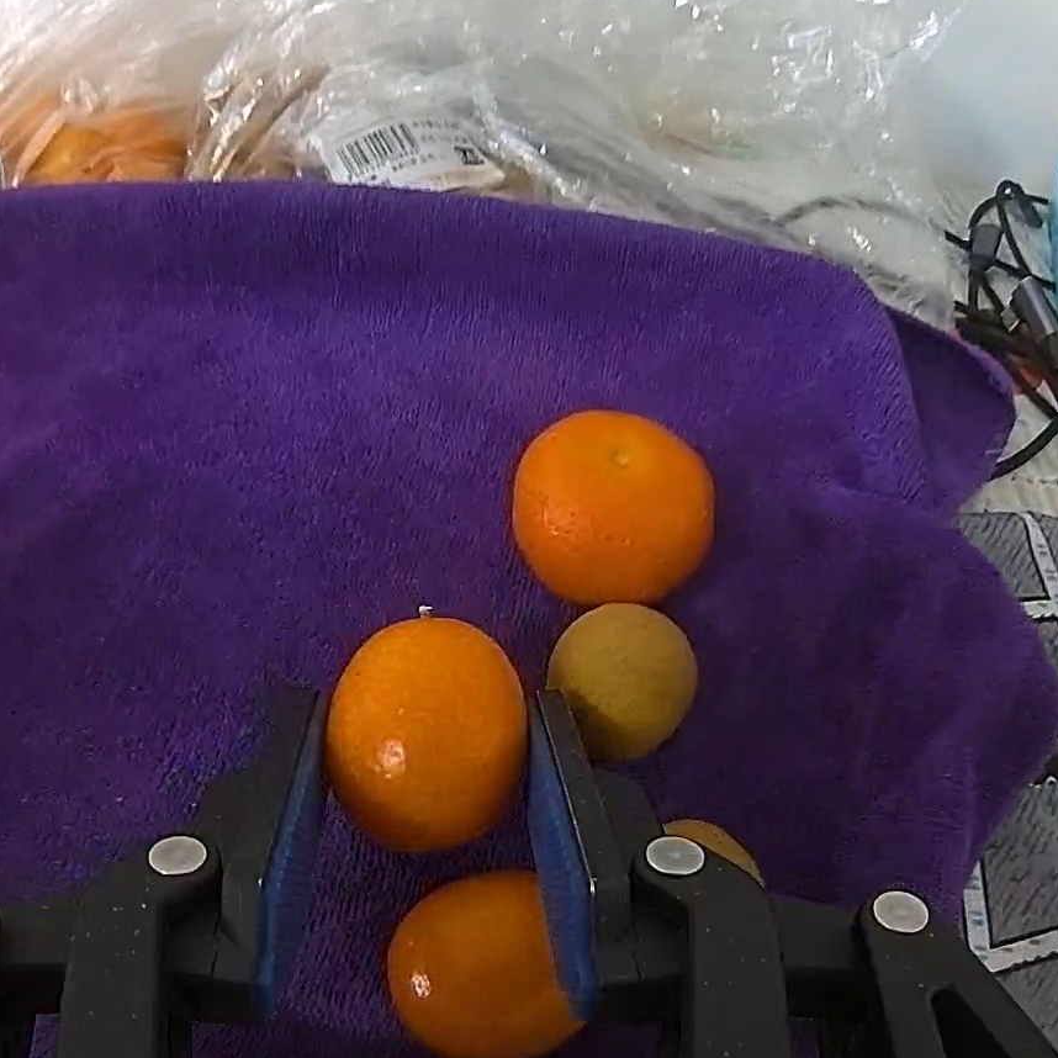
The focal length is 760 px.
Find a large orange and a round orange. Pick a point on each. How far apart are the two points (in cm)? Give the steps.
Large orange: at (613, 504), depth ≈ 13.4 cm
Round orange: at (426, 733), depth ≈ 10.3 cm
Offset across the image ≈ 4.7 cm
Depth offset = 13.4 − 10.3 = 3.1 cm
Total distance = √(offset across the image² + depth offset²) = √(4.7² + 3.1²) = 5.6 cm
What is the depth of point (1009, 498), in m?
0.164
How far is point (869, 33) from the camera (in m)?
0.184
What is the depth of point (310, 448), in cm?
17.8
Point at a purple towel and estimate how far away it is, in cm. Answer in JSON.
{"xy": [287, 370], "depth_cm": 19.4}
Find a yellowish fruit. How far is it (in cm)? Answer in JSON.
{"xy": [623, 681], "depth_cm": 12.0}
